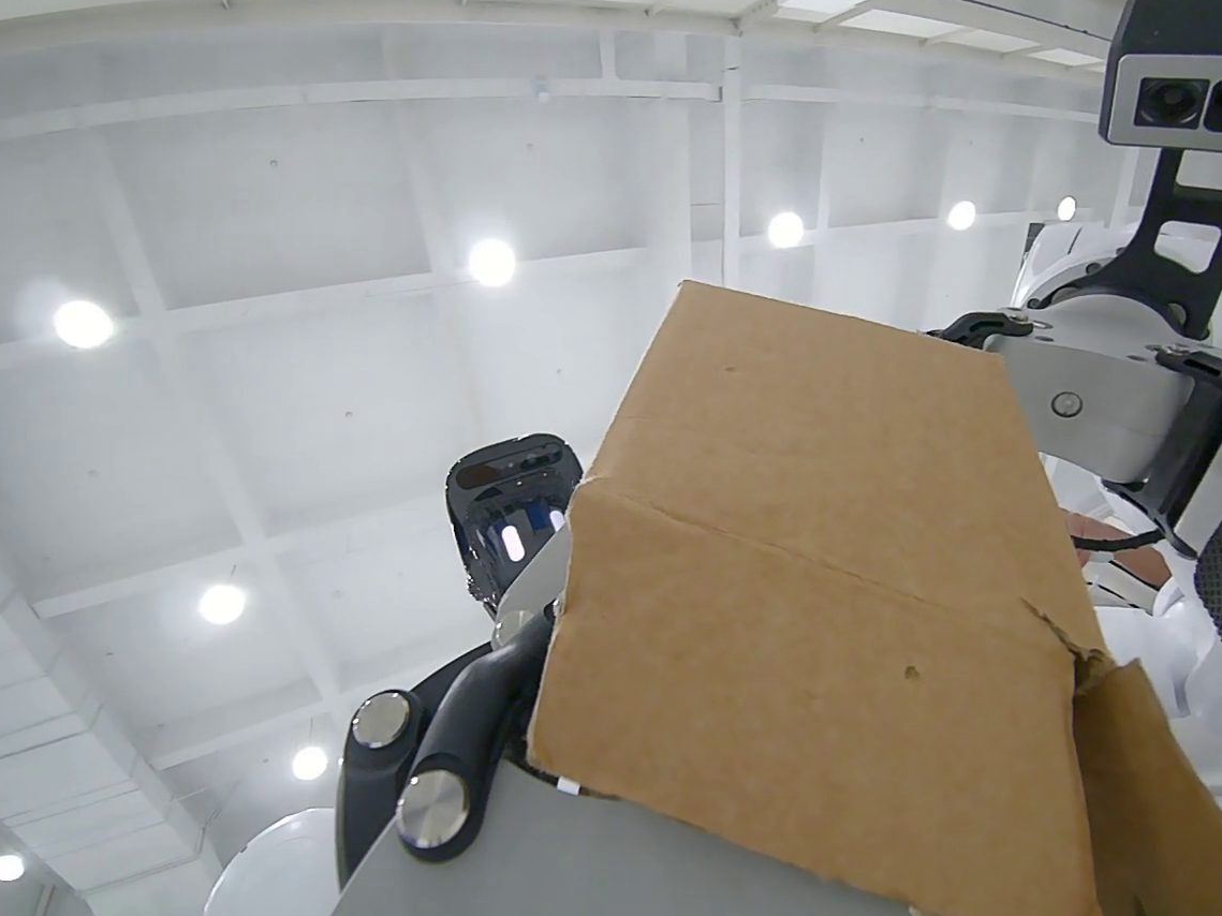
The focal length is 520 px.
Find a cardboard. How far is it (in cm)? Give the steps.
Pixel: (803, 652)
Endpoints: (573, 537), (1073, 662)
Apparent size = sqrt((1073 - 573)^2 + (662 - 537)^2) = 515 px
True size: about 6.5 cm
Distance from the camera = focal length * true size / apparent size = 520 * 6.5 / 515 = 6.6 cm
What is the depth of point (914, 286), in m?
4.562
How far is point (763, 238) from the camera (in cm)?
395.4
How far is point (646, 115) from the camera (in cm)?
342.1
